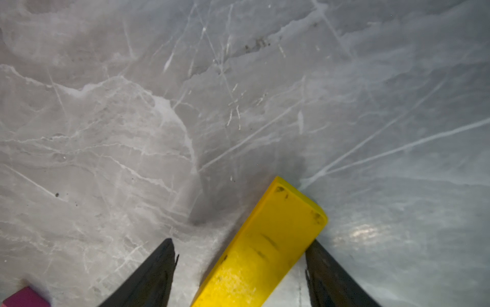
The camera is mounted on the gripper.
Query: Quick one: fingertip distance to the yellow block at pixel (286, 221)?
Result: 3.1 cm
